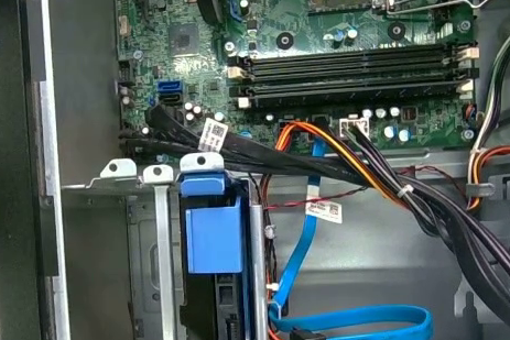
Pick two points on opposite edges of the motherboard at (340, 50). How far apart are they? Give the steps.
Physical size ≈ 24.0 cm
Edge pixels: (118, 50), (476, 50)
Apparent size = 476 − 118 = 358 px
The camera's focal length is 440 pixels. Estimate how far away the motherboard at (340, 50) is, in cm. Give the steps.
Depth = focal length × physical size ÷ apparent size = 440 × 24.0 ÷ 358 = 29.5 cm
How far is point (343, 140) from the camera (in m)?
0.278
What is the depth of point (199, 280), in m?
0.180
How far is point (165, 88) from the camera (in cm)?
31.0
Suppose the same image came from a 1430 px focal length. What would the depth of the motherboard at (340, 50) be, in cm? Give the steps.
Depth = focal length × physical size ÷ apparent size = 1430 × 24.0 ÷ 358 = 95.9 cm
